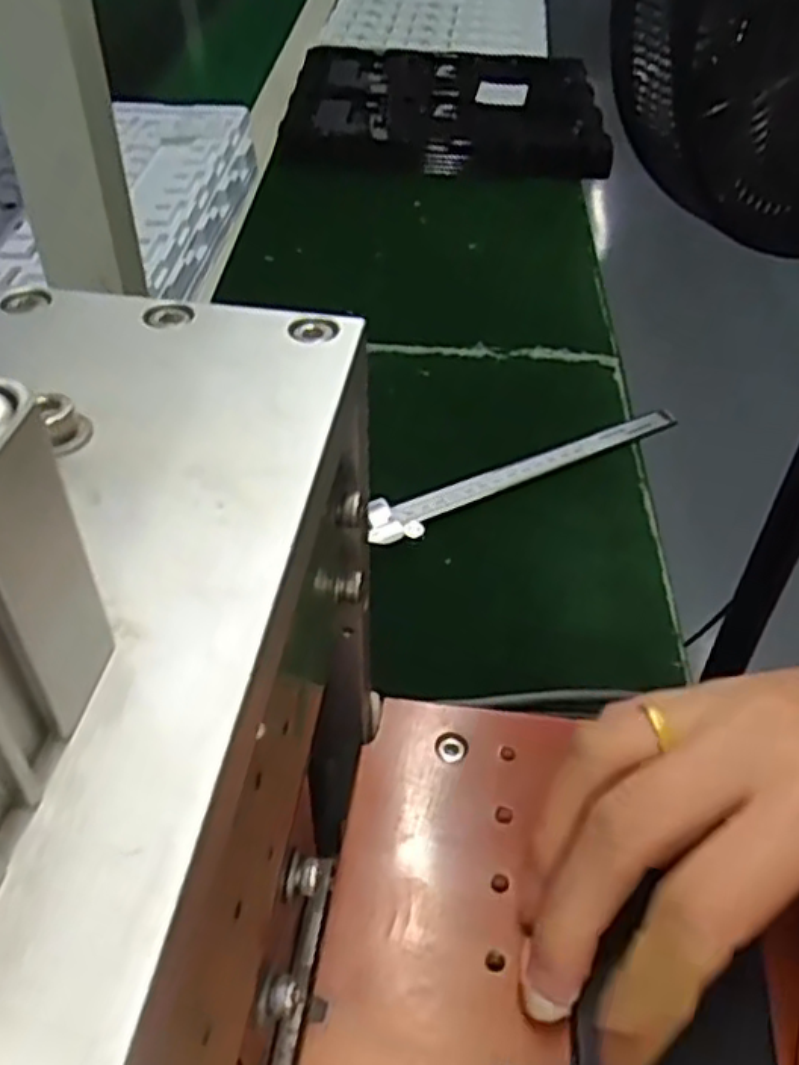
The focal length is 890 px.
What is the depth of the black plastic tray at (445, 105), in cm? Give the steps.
Endpoints: (280, 126), (610, 140)
Actual size ≈ 34.3 cm
Size in the image = √((610 - 280)² + (140 - 126)²) = 330 px
Distance = focal length × actual size / size in the image = 890 × 34.3 / 330 = 92.5 cm
